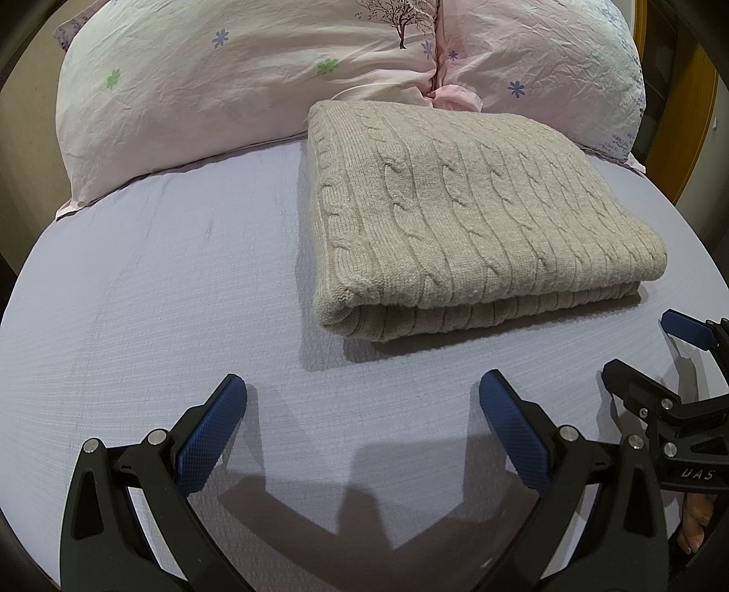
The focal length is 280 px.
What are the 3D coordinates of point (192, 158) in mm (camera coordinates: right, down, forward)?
(-187, -159, 248)

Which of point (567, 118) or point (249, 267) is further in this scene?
point (567, 118)

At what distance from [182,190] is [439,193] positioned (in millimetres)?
227

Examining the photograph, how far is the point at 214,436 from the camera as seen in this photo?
0.263ft

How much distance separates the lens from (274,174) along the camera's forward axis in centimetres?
21.7

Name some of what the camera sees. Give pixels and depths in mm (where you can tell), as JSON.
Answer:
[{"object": "lilac bed sheet", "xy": [159, 283], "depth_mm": 149}, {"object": "beige cable-knit sweater", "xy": [474, 213]}]

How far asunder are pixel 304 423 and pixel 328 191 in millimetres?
101

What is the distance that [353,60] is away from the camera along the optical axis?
217 millimetres

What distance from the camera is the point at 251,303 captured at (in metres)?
0.142

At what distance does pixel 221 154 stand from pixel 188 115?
0.207 feet

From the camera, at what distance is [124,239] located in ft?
0.572

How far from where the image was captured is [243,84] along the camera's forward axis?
20.5 cm

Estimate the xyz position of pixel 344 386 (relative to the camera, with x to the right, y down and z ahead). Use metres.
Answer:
(-0.006, 0.038, 0.120)

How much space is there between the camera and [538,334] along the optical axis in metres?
0.134

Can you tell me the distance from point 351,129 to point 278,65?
0.170 metres

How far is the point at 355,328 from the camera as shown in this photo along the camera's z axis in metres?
0.109

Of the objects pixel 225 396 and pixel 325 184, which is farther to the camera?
pixel 325 184

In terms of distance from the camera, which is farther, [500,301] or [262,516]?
[500,301]
